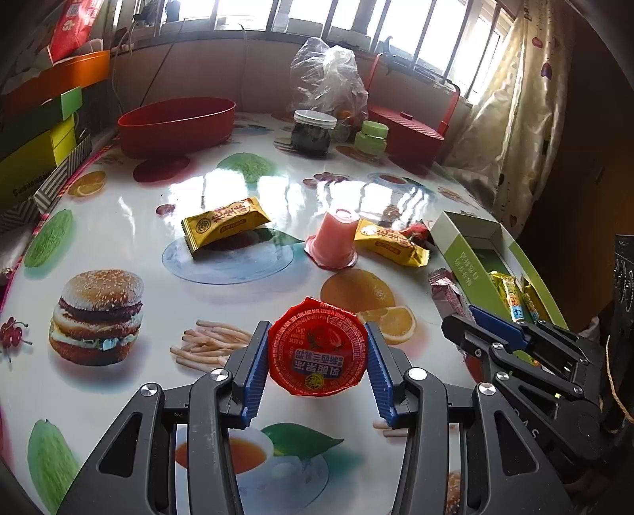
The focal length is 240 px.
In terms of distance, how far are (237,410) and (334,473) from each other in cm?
8.8

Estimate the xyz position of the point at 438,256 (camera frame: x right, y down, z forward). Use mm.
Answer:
(140, -10, 251)

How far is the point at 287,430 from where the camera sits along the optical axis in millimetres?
115

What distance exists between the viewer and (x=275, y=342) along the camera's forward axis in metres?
0.105

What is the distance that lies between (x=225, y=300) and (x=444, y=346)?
177mm

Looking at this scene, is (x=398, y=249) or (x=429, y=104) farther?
(x=429, y=104)

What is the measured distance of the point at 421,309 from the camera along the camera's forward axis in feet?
0.643

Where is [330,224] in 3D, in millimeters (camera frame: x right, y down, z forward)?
(12, -33, 189)

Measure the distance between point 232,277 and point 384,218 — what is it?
0.614 feet

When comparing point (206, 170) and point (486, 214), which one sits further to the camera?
point (486, 214)

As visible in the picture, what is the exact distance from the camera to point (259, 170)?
11.48 inches

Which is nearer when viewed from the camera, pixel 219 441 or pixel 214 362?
pixel 219 441

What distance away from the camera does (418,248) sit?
0.231 m

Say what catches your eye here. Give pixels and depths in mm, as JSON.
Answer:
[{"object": "red-lidded jelly cup", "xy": [317, 349], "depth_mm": 106}, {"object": "printed table", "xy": [118, 206], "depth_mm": 196}]

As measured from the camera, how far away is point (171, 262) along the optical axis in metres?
0.172

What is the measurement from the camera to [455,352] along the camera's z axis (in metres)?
0.172

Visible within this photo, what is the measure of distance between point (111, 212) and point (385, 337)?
0.292 metres

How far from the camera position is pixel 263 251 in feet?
0.657
